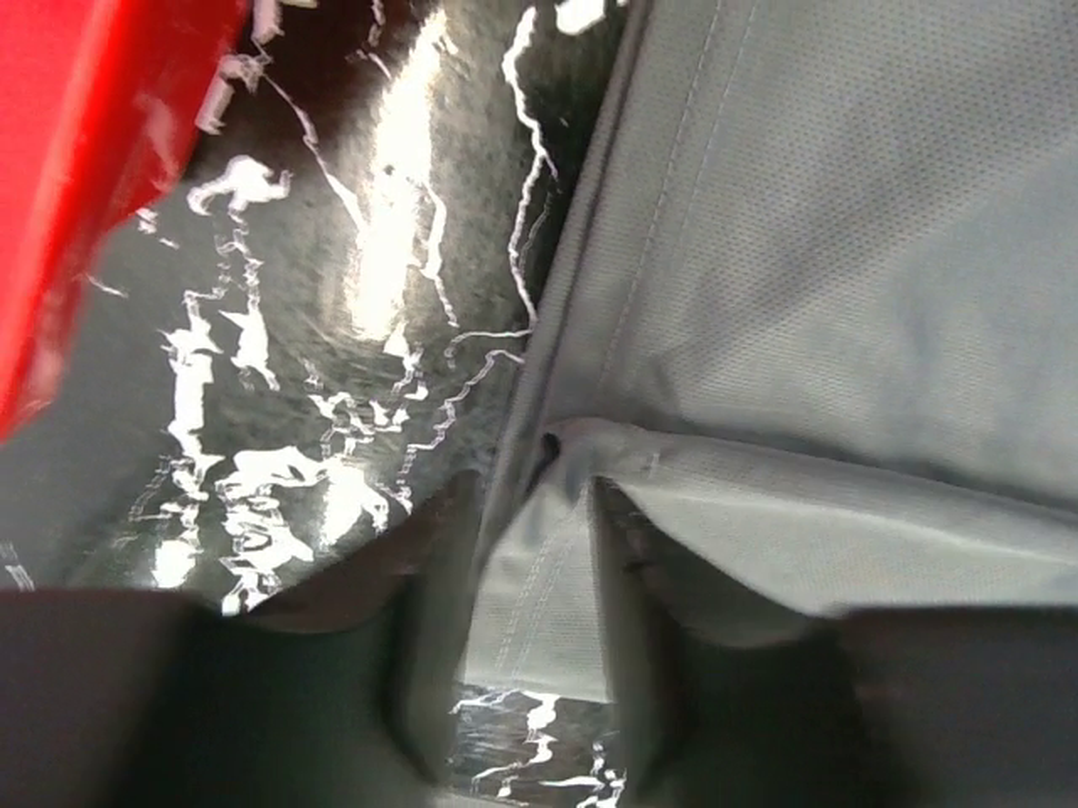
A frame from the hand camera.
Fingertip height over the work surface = 1.0 inches
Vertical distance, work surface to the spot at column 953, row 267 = 0.0 inches
